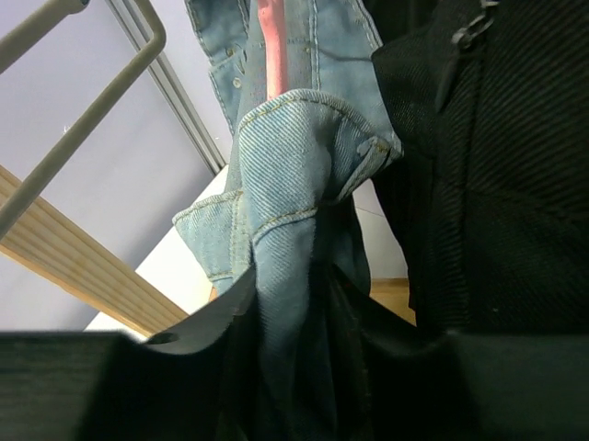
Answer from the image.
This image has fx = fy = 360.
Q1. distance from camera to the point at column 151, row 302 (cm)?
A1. around 39.3 centimetres

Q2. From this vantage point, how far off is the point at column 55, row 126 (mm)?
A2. around 541 millimetres

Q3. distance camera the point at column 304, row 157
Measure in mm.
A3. around 122 millimetres

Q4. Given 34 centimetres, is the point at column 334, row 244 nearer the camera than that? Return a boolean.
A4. true

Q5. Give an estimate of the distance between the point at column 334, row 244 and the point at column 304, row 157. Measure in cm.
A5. around 4.6 centimetres

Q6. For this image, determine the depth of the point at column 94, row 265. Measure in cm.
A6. around 31.9 centimetres

